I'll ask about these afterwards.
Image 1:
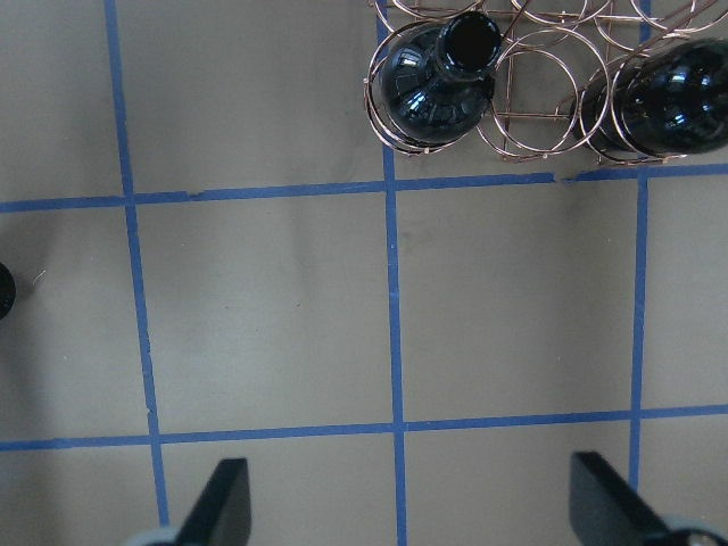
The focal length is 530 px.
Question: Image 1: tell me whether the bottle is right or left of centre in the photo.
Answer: right

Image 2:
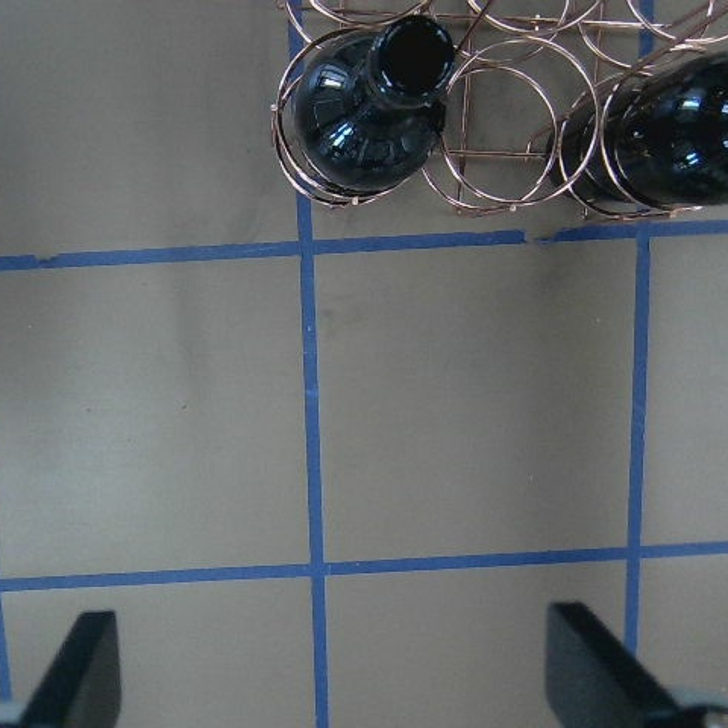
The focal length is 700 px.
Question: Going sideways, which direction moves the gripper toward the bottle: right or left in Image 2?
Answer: right

